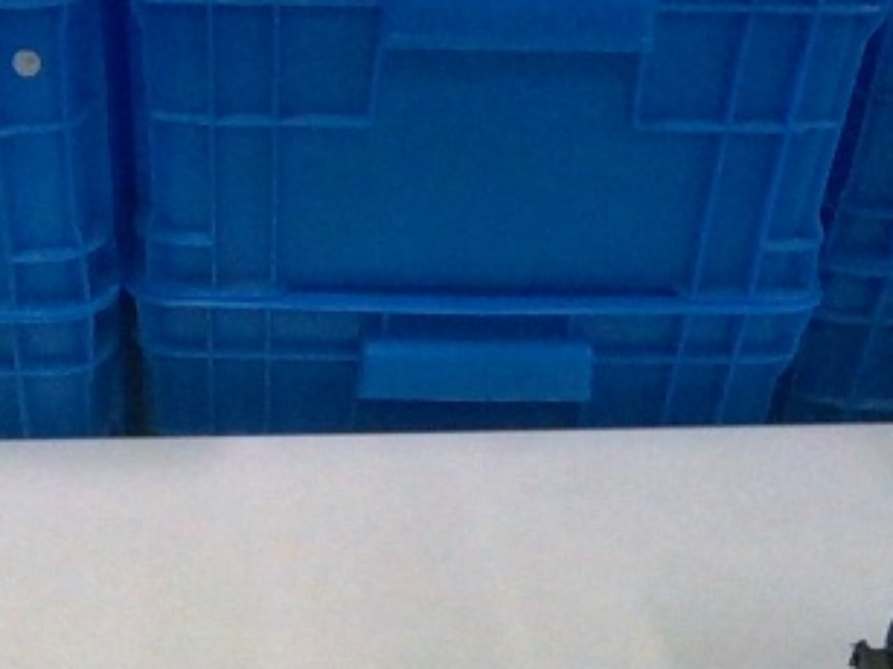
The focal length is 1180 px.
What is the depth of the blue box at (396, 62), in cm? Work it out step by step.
True span ≈ 29.5 cm
Edges: (135, 62), (856, 62)
Apparent span = 856 - 135 = 721 px
Distance from the camera = focal length × true span / apparent span = 1180 × 29.5 / 721 = 48.3 cm
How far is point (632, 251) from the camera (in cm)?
51.8
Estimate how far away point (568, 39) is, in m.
0.45
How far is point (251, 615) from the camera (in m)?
0.42
